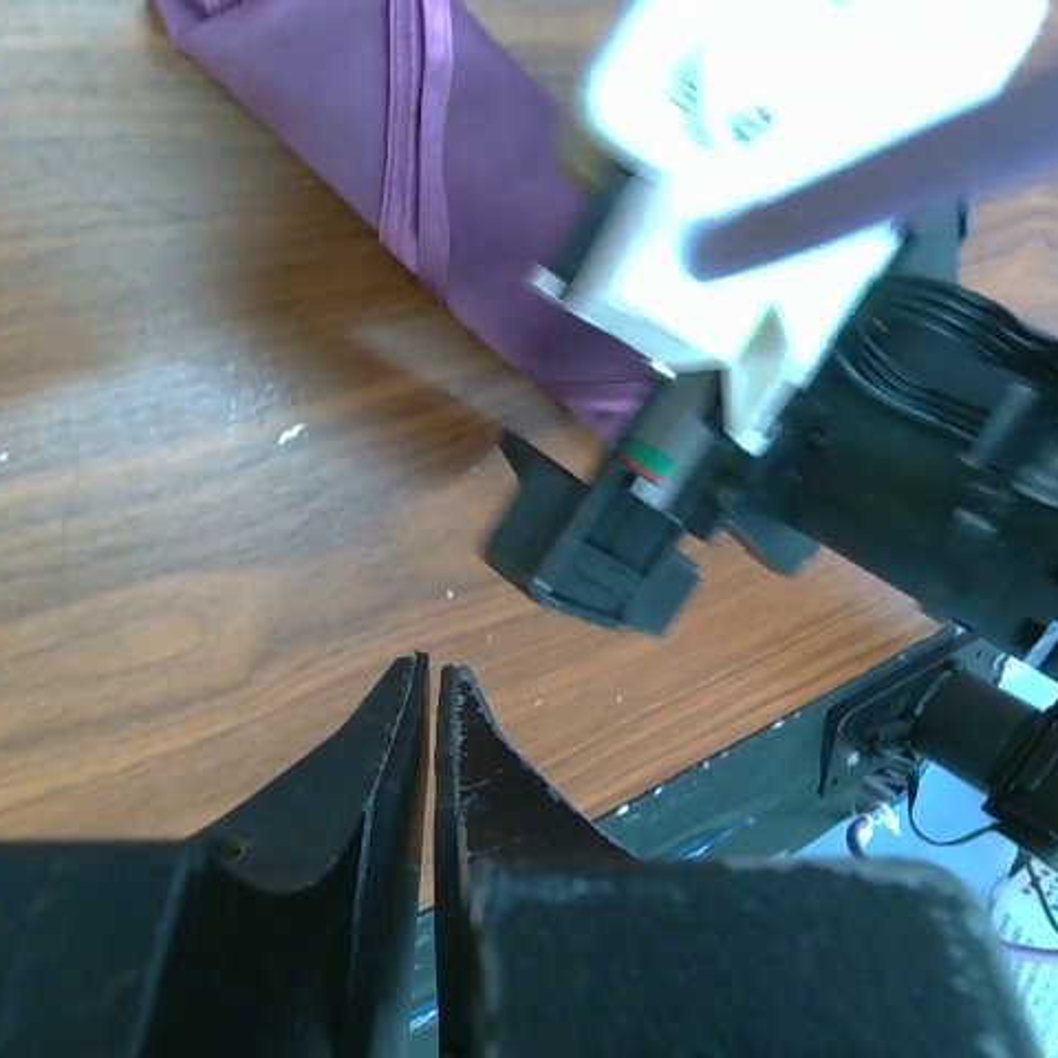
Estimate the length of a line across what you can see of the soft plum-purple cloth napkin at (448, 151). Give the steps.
Physical size: about 5.6 cm
Opposite edges: (375, 227), (526, 73)
Apparent size = sqrt((526 - 375)^2 + (227 - 73)^2) = 216 px
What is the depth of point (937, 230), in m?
0.171
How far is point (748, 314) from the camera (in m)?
0.147
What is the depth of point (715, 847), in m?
0.488
